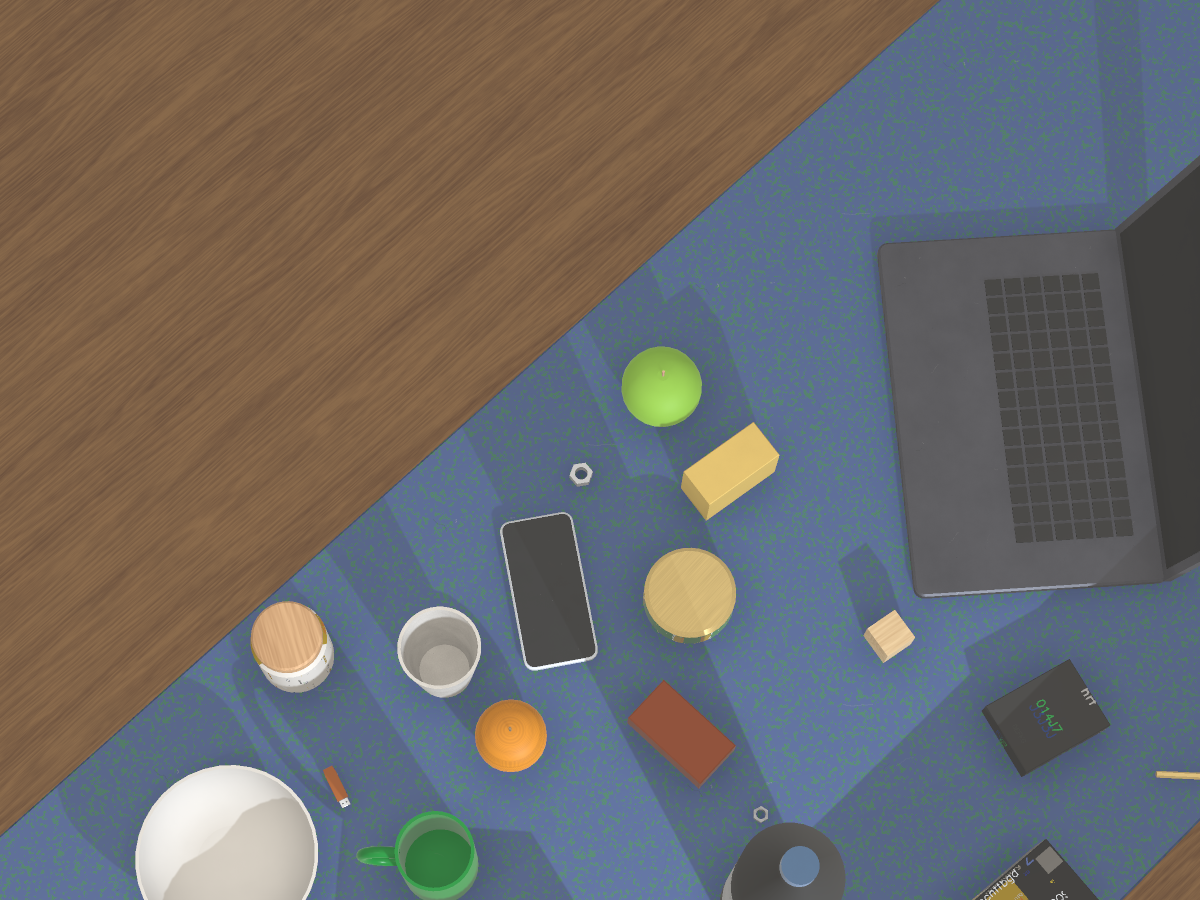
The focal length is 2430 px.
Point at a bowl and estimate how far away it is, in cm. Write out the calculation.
Pixel: (227, 839)
Edges: (140, 832), (315, 832)
Size in the image = 315 - 140 = 175 px
Actual size ≈ 15.5 cm
Depth = focal length * actual size / size in the image = 2430 * 15.5 / 175 = 215.2 cm
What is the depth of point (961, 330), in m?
2.333
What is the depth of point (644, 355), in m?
2.272
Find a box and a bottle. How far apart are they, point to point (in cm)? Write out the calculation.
Box: pixel (1045, 717), depth ≈ 221.2 cm
Bottle: pixel (787, 866), depth ≈ 188.9 cm
Gap across the image ≈ 27.2 cm
Depth gap = 221.2 - 188.9 = 32.3 cm
Distance = sqrt(gap across the image^2 + depth gap^2) = sqrt(27.2^2 + 32.3^2) = 42.2 cm
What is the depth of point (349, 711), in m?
2.232
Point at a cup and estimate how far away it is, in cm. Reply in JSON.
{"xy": [439, 650], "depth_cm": 224.6}
